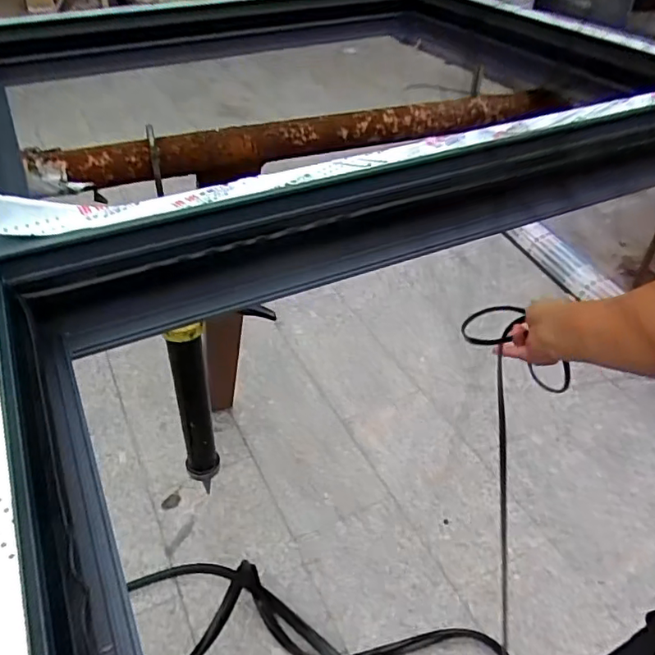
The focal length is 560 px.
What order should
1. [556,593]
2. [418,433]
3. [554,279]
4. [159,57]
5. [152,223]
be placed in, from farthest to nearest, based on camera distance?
[554,279], [418,433], [556,593], [159,57], [152,223]

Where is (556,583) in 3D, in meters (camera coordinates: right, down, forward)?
(0.561, 0.625, 1.369)

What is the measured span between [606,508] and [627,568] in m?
0.182

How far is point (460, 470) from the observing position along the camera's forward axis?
161.9cm

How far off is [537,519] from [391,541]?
402 mm

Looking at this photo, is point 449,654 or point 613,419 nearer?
point 449,654

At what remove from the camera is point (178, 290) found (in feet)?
1.316

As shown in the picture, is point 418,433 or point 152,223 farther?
point 418,433

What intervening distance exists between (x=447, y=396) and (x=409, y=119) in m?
1.202

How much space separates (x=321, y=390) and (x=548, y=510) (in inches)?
31.44

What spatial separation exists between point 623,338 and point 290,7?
0.897 meters

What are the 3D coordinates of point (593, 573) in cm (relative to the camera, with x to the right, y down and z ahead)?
(65.8, 60.8, 138.5)

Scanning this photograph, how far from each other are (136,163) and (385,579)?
3.700 feet

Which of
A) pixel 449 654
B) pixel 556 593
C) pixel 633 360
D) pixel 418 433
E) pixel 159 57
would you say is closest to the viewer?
pixel 633 360

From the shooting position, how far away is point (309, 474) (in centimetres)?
160.7

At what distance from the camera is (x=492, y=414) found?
1791 millimetres

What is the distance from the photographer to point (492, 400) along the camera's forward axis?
1.822m

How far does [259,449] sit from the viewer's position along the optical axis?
1684 mm

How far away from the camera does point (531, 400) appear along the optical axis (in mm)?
1805

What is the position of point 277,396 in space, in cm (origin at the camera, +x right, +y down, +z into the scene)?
(-16.6, 22.9, 187.2)

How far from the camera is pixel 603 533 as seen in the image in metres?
1.475

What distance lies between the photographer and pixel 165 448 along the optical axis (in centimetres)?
167.5

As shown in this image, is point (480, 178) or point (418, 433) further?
point (418, 433)
